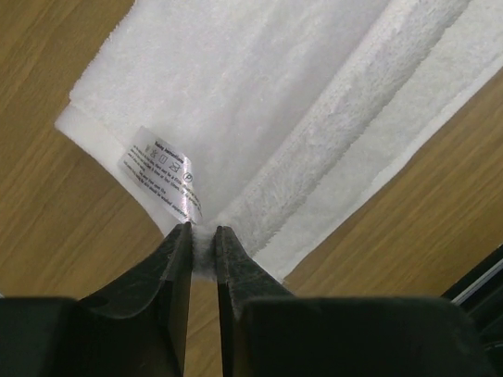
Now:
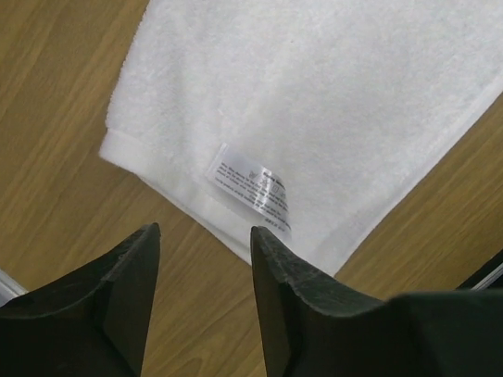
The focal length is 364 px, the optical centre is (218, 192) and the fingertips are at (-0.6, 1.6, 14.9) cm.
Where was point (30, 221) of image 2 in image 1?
[12, 230]
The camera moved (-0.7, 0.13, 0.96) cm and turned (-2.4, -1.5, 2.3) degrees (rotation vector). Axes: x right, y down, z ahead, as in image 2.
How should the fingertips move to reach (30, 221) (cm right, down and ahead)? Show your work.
Same point in image 1: (12, 230)
Lens distortion: small
Corrected for the turn = (12, 230) rotated by (2.4, 1.5, -2.3) degrees = (27, 222)
Parallax in x = 27 − 30 = -3 px, too small to triangulate
Estimated depth ≈ 28.1 cm
Right of the camera ≈ -14.7 cm
Down from the camera ≈ 2.3 cm
From the fingertips = (right, down, depth) − fingertips = (-14.7, 2.3, 28.1) − (-0.6, 1.6, 14.9) = (-14.1, 0.7, 13.2) cm
Would the fingertips close on that exact spot? no
